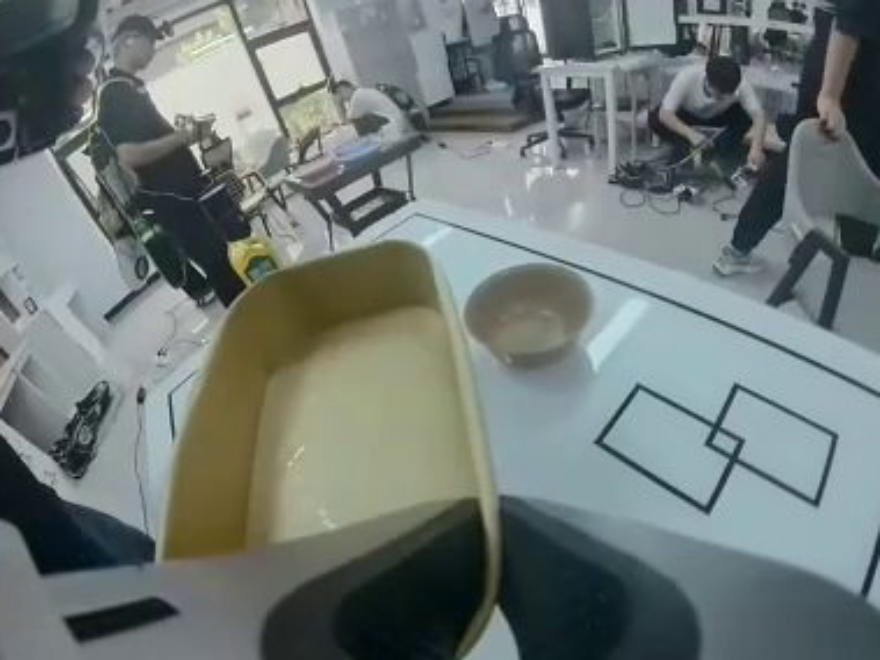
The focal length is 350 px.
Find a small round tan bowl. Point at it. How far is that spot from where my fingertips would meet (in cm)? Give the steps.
Where the fingertips would meet: pixel (466, 491), depth ~ 10.7 cm
Small round tan bowl: pixel (528, 314), depth ~ 35.9 cm
Forward = object depth - fingertip depth = 35.9 - 10.7 = 25.2 cm
Right of the fingertips ~ 4.8 cm
Down from the fingertips ~ -6.6 cm
Total distance = sqrt(forward**2 + right**2 + down**2) = sqrt(25.2**2 + 4.8**2 + (-6.6)**2) = 26.5 cm
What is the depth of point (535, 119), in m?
3.58
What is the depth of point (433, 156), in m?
3.49
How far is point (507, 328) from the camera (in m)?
0.35
